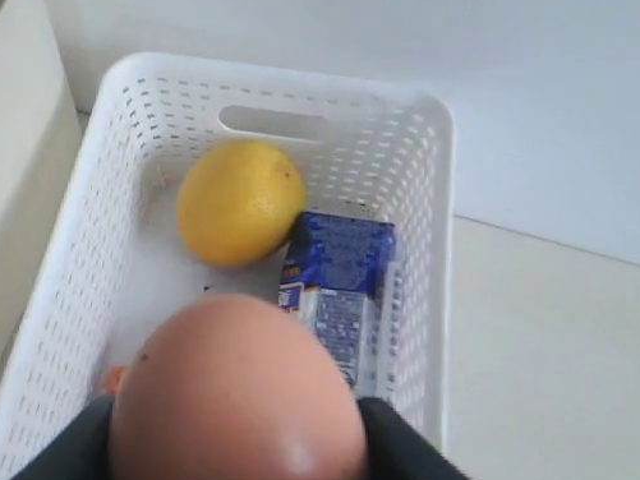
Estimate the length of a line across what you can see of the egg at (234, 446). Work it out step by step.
Physical size ≈ 3.9 cm
Endpoints: (110, 446), (364, 446)
Size in the image = 364 − 110 = 254 px
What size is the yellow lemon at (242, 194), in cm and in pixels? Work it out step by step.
Physical size ≈ 6.1 cm
Endpoints: (205, 260), (272, 145)
Size in the image = √((272 − 205)² + (260 − 145)²) = 133 px
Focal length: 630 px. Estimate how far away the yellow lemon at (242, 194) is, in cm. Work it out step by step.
Distance = focal length × physical size ÷ size in the image = 630 × 6.1 ÷ 133 = 28.9 cm
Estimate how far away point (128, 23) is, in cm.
29.1
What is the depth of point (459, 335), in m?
0.309
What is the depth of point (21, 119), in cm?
24.9
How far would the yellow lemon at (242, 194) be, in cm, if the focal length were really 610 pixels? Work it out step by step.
Distance = focal length × physical size ÷ size in the image = 610 × 6.1 ÷ 133 = 28.0 cm
